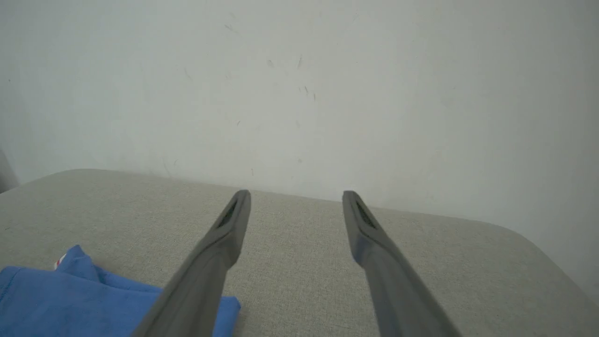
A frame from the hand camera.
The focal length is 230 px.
(1) Which is further off, the point at (176, 154) or the point at (218, 197)?
Solution: The point at (176, 154).
(2) Which is further off, the point at (200, 281) or the point at (472, 146)?
Solution: The point at (472, 146).
(3) I want to know how far the point at (451, 120) is from the camera. Give it in centimeters.
Solution: Approx. 44.6 cm.
(4) How far do you reckon the point at (271, 56) is from the point at (289, 92) in centimeters?
Solution: Approx. 7.7 cm.
(5) What distance is the point at (271, 56) from the camera at in centimeters?
Solution: Approx. 46.7 cm.
